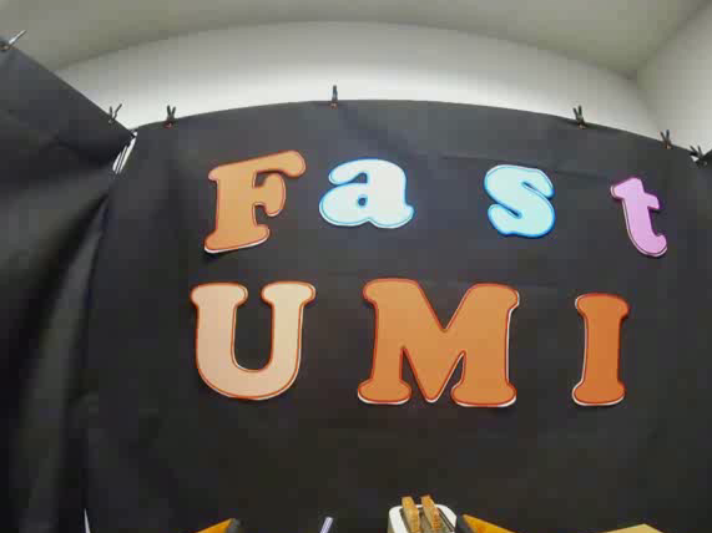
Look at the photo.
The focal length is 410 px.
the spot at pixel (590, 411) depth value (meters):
0.766
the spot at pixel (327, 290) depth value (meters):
0.892
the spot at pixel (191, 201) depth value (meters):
1.015
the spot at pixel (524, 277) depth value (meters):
0.899
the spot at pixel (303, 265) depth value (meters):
0.922
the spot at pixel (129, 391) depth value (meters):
0.810
